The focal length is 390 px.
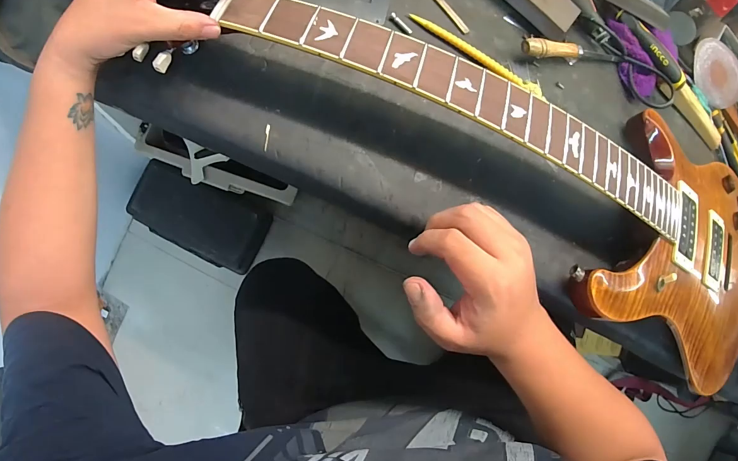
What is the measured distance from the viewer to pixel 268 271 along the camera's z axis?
0.589 meters

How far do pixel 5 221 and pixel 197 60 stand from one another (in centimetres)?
22.8

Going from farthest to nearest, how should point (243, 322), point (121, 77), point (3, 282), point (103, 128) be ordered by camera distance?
point (103, 128)
point (243, 322)
point (121, 77)
point (3, 282)

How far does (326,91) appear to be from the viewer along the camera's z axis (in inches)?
12.97

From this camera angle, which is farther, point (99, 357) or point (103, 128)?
point (103, 128)

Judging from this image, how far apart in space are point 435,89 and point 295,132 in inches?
4.88

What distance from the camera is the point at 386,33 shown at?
276 mm

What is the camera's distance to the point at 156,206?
2.709 feet

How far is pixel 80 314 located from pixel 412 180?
314 millimetres

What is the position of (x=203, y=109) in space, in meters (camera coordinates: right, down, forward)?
(-0.143, -0.107, 0.306)

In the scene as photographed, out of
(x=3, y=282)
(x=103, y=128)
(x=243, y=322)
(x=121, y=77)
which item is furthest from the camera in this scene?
(x=103, y=128)

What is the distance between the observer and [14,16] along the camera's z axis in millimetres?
214

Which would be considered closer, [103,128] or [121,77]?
[121,77]

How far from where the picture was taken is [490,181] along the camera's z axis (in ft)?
1.146

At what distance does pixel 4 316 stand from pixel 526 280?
1.450 feet

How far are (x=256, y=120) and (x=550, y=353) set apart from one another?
0.328m

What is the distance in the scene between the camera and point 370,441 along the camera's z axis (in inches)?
12.64

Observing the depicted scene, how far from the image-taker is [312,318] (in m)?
0.544

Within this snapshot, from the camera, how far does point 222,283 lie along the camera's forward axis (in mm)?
1006

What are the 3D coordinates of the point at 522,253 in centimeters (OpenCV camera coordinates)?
(11.8, 1.8, 28.0)

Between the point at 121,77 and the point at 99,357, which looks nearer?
the point at 99,357

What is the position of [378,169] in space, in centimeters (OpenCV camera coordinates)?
(0.9, -5.3, 33.1)

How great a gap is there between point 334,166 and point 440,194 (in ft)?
0.315
